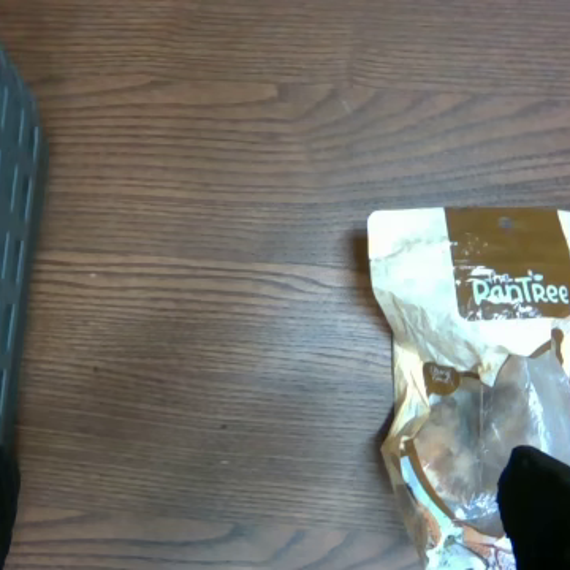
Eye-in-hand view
lateral gap from the fingertips to the brown Pantree pouch at (x=493, y=276)	Right: 13 centimetres
the brown Pantree pouch at (x=493, y=276) depth along approach from the gripper tips	18 centimetres
